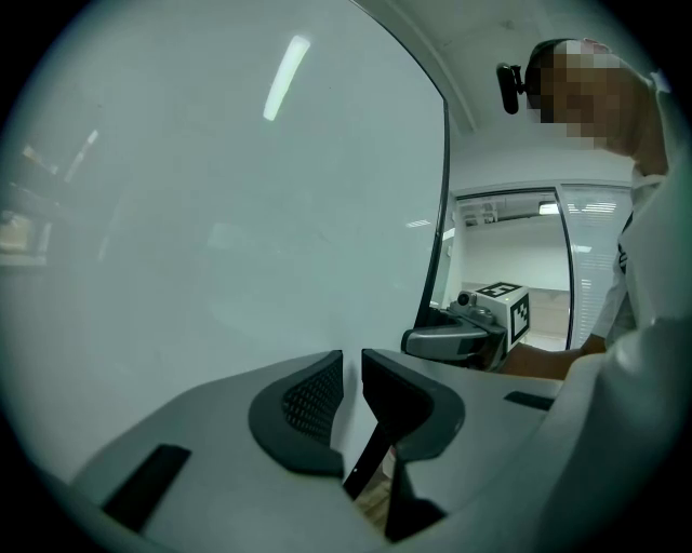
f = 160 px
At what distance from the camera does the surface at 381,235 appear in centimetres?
13.2
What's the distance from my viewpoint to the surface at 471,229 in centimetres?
275.2
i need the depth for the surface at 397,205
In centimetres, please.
14.1
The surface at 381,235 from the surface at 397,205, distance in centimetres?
3.8
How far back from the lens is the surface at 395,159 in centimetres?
14.2
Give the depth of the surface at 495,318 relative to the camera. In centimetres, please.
15.9
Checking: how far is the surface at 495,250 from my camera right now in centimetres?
234.1
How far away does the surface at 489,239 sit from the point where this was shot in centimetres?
247.0
